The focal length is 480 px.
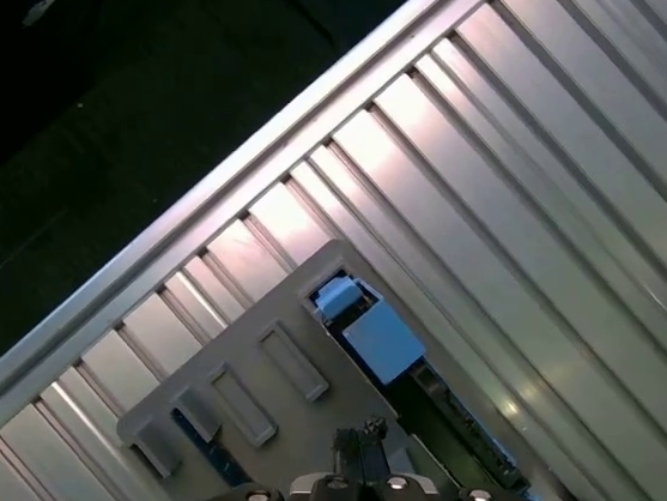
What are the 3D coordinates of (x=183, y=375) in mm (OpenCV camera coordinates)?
(-104, 87, 326)

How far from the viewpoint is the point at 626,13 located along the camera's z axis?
34.3cm

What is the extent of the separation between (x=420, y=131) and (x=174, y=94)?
36.51 inches

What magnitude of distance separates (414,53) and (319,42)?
85.7 centimetres

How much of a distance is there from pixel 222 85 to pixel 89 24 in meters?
0.35

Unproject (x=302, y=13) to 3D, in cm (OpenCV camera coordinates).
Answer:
(-7.4, -56.3, 112.6)

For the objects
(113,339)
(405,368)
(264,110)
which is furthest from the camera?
(264,110)

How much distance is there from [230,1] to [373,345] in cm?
116.4

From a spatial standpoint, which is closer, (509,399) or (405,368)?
(405,368)

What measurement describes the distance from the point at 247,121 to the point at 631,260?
0.93m

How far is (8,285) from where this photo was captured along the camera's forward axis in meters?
1.09

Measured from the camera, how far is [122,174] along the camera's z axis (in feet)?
3.60

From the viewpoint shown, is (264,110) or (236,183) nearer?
(236,183)

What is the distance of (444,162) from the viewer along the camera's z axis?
0.34 metres

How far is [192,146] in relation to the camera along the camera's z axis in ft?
3.62

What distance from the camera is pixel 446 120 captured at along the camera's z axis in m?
0.34

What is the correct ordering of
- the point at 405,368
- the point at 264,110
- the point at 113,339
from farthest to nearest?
1. the point at 264,110
2. the point at 113,339
3. the point at 405,368

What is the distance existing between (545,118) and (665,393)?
0.22 m

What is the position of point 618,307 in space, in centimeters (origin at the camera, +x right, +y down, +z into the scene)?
(20.5, 4.1, 34.1)

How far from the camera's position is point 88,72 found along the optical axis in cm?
111.2

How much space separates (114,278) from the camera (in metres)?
0.33

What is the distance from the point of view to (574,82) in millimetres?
344
